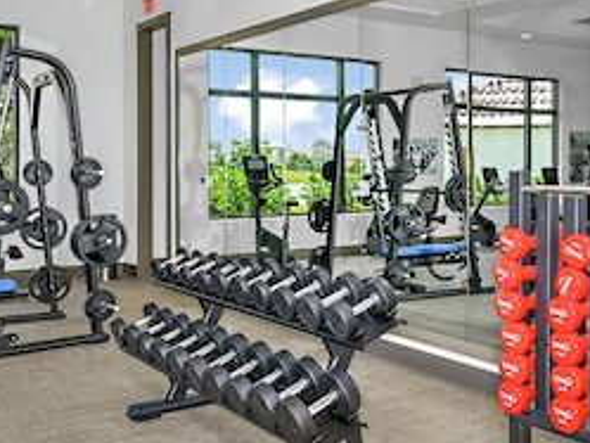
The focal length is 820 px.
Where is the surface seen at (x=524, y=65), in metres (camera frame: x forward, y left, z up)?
(4.41, -1.26, 0.85)

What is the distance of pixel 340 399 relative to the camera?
303 centimetres

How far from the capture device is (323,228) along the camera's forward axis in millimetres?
6201

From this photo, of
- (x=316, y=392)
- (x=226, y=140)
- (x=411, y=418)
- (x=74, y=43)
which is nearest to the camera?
(x=316, y=392)

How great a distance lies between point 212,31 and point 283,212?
1698 millimetres

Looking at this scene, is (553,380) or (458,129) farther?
(458,129)

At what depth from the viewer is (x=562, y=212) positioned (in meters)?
2.19

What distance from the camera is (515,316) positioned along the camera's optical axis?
222cm

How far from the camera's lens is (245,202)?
7046 mm

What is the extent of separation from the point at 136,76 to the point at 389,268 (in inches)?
165

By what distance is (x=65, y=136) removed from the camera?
346 inches

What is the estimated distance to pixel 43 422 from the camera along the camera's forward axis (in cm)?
398

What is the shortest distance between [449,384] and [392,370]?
1.52 ft

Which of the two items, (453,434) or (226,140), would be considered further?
(226,140)

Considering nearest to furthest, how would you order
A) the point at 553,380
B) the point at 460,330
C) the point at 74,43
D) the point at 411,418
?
the point at 553,380 → the point at 411,418 → the point at 460,330 → the point at 74,43

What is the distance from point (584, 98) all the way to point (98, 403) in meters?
2.86

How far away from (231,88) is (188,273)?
120 inches

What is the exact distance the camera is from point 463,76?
4.77 meters

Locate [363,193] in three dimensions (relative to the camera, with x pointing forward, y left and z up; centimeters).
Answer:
(581, -50, 20)

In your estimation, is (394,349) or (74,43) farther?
(74,43)

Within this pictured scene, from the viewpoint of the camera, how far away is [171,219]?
26.2 feet

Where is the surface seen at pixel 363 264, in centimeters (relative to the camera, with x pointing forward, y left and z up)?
(591, -51, -31)

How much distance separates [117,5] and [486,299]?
6026 mm
